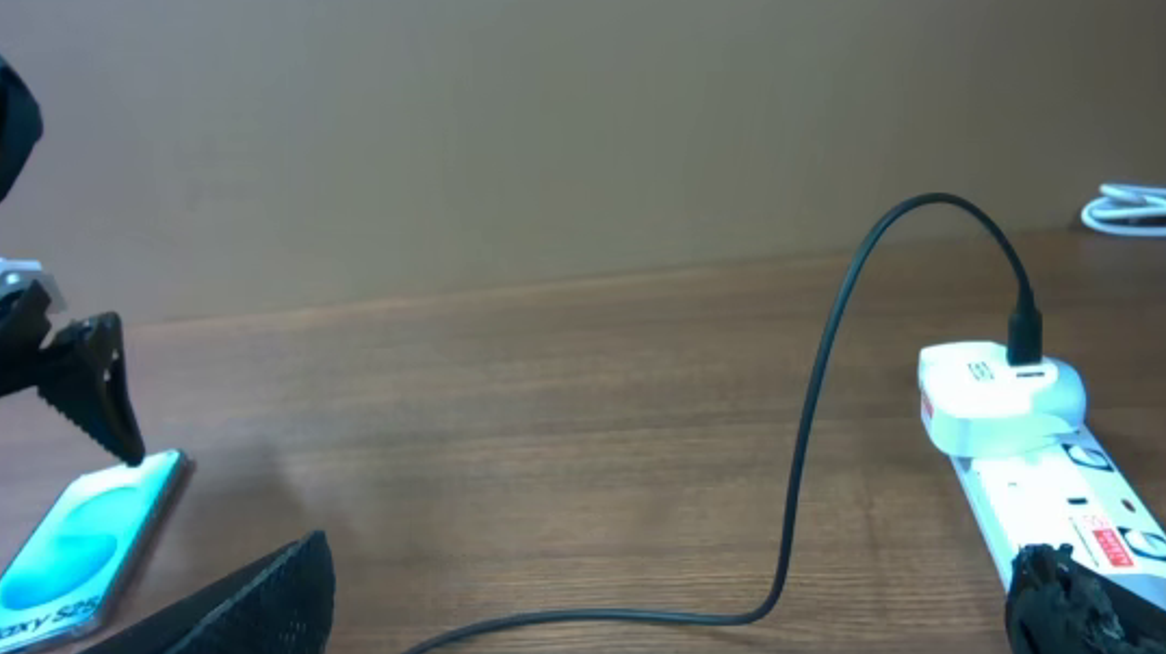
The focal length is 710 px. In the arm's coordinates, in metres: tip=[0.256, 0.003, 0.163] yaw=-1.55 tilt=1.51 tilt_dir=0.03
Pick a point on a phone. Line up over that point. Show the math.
Phone: at (59, 585)
Going straight down, the gripper lands: below the image
Offset right in the image ≈ -0.342 m
Offset up in the image ≈ 0.182 m
Image right, in the arm's axes = (cos(yaw), sin(yaw)) = (cos(-1.55), sin(-1.55)) = (0.021, -1.000)
Image up, in the arm's axes = (-sin(yaw), cos(yaw)) = (1.000, 0.021)
Move = offset right * image right + offset up * image up = -0.342 * (0.021, -1.000) + 0.182 * (1.000, 0.021) = (0.175, 0.346) m
New position = tip + move = (0.256, 0.003) + (0.175, 0.346) = (0.431, 0.349) m
Length of the move = sqrt(0.175^2 + 0.346^2) = 0.388 m
Already lined up (within 0.02 m)? 0.388 >= 0.02, so no
